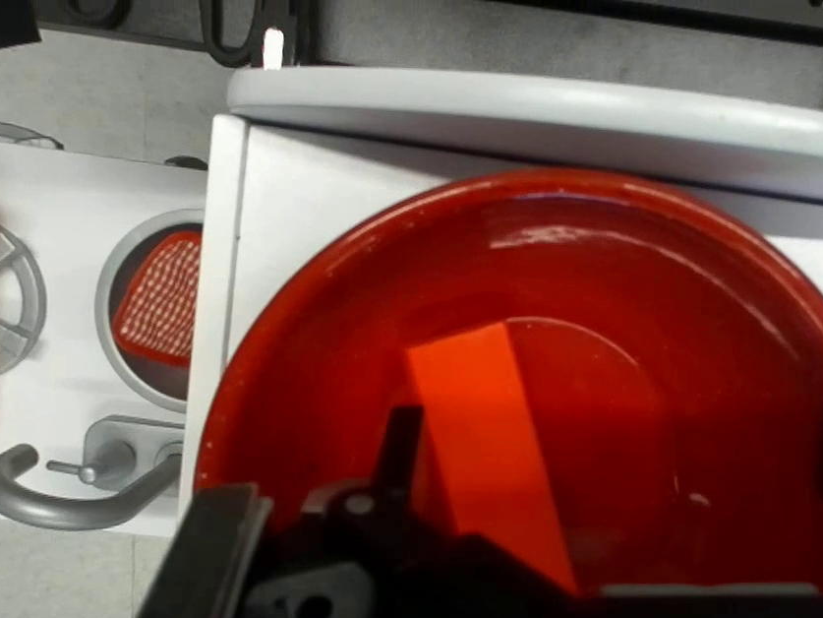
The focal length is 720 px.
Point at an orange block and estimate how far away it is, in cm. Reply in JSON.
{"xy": [497, 444], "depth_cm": 19.5}
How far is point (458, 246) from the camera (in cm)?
17.5
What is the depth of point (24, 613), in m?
1.064
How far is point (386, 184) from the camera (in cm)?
20.8
